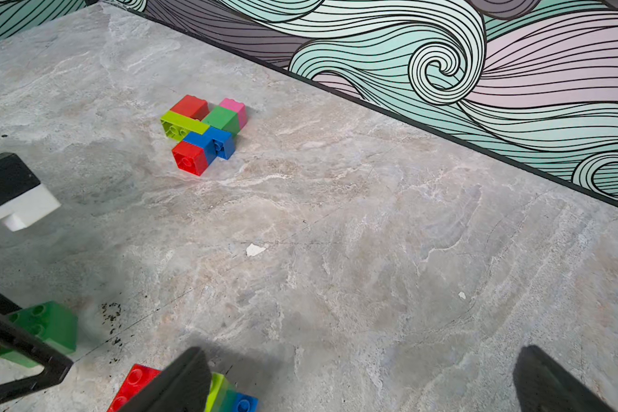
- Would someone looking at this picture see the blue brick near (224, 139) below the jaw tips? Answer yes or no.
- No.
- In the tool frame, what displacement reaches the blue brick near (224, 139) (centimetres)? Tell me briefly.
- It's 18.0cm to the left, 4.8cm down and 33.9cm forward.
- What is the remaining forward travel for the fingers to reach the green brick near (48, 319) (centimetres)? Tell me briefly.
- 11.9cm in the pointing direction.
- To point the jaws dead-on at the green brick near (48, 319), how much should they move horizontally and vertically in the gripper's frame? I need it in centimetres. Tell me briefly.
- You'd move 25.4cm to the left and 11.8cm down.
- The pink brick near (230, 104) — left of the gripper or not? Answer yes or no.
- Yes
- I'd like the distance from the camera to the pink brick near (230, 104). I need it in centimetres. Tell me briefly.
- It's 46.4cm away.
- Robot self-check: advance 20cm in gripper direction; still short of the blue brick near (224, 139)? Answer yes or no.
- Yes
